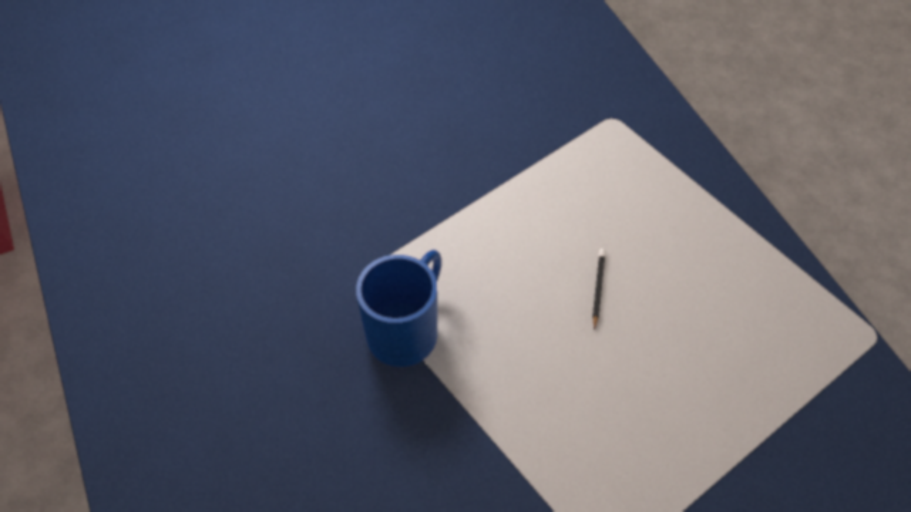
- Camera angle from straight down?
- 35 deg
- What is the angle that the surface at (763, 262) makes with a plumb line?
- 90 deg
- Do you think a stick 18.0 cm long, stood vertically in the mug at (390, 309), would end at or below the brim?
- Nope
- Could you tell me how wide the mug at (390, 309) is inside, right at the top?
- 6.9 cm
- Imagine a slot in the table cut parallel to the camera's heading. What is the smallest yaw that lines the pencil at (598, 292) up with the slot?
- 11 deg
